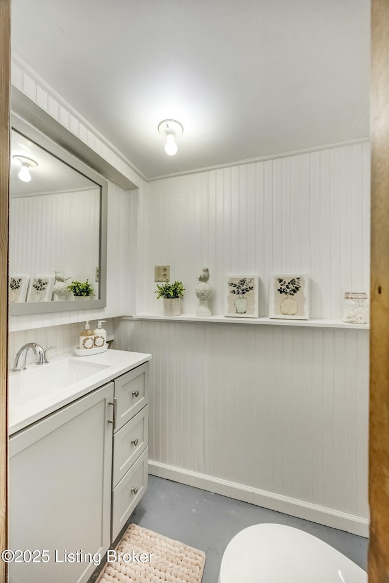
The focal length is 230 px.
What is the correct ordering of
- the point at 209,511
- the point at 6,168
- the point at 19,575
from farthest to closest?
the point at 209,511 → the point at 19,575 → the point at 6,168

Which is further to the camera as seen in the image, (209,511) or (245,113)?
(209,511)

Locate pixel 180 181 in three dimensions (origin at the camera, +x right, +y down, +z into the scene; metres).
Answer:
(-0.11, -0.85, 1.81)

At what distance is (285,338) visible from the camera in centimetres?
145

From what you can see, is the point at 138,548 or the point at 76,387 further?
the point at 138,548

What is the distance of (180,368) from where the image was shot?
1.69 meters

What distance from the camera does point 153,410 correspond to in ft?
5.78

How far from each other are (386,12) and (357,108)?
3.73ft

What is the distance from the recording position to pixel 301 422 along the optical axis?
55.7 inches

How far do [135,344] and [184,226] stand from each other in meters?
0.99

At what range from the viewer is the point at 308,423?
140cm

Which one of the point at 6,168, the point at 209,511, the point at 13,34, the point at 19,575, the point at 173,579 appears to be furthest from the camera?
the point at 209,511

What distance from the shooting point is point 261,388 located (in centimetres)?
150

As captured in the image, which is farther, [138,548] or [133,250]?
[133,250]

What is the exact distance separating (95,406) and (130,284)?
97 centimetres

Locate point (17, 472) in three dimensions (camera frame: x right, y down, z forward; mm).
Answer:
(-548, 559, 722)

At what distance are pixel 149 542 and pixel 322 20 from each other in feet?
7.77

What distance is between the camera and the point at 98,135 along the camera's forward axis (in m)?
1.38

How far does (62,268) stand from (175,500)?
5.33 feet

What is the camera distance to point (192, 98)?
1.10 meters

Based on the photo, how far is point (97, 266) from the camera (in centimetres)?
158

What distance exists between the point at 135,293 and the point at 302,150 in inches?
59.0

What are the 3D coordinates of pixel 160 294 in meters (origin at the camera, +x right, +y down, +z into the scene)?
(-0.25, 0.02, 1.70)
